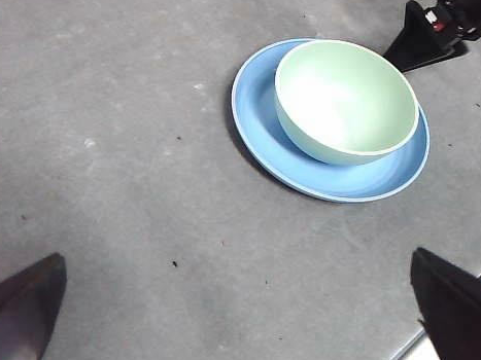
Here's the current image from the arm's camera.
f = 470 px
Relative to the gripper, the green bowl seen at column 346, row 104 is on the right.
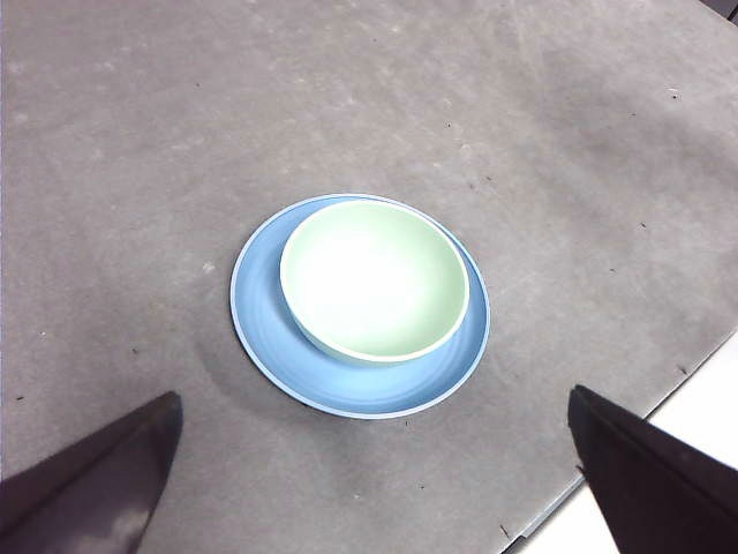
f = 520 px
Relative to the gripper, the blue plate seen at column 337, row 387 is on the left.
